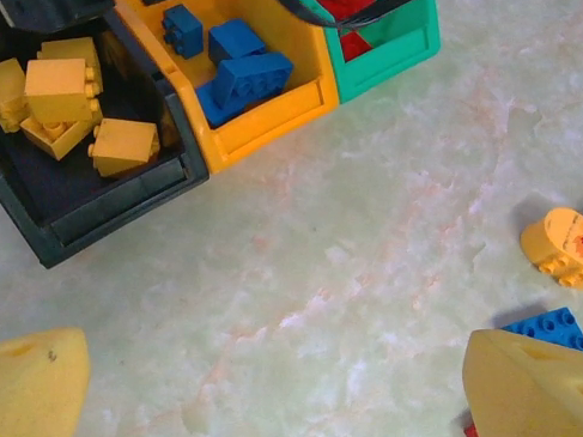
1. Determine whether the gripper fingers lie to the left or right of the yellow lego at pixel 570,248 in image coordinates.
left
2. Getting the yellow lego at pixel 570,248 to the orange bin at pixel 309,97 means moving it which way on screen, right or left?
left
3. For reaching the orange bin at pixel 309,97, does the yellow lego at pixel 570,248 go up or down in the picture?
up
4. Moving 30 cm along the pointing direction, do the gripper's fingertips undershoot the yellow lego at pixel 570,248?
No
